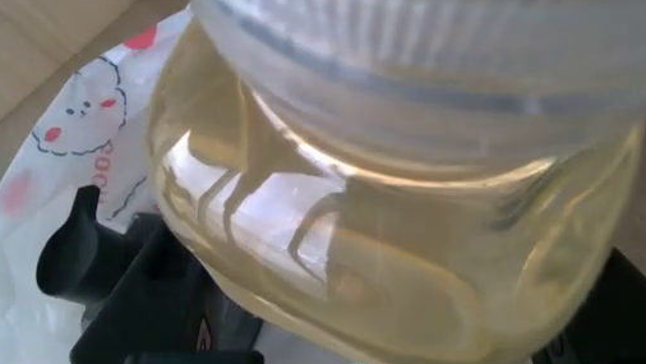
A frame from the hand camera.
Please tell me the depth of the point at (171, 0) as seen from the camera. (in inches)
~19.0 inches.
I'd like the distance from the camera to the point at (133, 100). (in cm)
~28.3 centimeters.
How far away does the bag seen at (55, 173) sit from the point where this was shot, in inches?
~10.1 inches.
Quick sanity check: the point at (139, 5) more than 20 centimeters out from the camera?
Yes.
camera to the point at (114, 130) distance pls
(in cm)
~28.1 centimeters.
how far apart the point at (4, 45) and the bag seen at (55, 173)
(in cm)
~27.5 centimeters.
